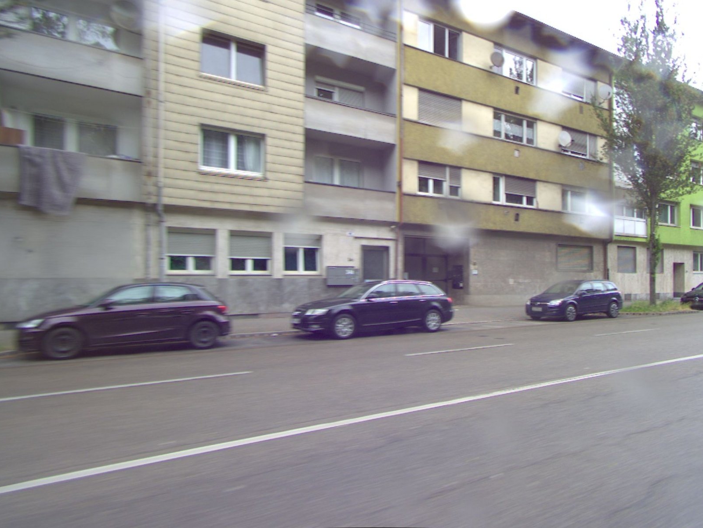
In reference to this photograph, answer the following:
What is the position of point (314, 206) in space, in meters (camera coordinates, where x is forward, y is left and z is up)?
(15.59, 1.30, 1.97)

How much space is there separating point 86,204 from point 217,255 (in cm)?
376

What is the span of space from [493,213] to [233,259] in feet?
38.2

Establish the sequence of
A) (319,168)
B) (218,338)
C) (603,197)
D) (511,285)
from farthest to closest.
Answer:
(603,197)
(511,285)
(319,168)
(218,338)

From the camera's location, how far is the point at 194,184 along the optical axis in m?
13.7

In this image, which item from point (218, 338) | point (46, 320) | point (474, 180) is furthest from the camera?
point (474, 180)

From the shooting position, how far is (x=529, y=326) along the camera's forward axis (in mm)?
11675

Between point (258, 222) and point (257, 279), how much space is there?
1846mm

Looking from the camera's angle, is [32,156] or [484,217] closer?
[32,156]

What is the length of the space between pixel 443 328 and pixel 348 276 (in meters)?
5.67

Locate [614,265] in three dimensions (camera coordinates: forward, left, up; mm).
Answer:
(24354, -15447, -92)

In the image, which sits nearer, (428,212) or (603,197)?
(428,212)

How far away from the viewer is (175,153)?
13.5m

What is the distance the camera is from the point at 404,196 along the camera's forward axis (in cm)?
1733

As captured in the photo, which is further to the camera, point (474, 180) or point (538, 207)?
point (538, 207)

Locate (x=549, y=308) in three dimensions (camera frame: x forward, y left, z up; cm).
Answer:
(1520, -719, -154)

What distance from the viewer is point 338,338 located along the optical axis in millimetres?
9491

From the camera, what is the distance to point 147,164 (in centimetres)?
1308

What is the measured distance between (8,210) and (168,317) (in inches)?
250

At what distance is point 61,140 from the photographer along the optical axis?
44.2 feet

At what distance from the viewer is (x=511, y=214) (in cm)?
2003

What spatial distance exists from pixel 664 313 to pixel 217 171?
55.3 ft

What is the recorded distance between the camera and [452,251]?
798 inches
